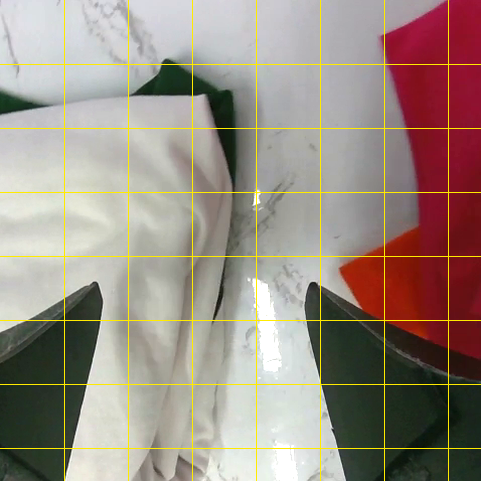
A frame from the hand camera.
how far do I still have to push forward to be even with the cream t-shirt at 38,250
0.036 m
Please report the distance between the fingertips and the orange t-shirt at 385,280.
0.070 m
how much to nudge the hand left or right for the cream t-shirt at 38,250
0.078 m to the left
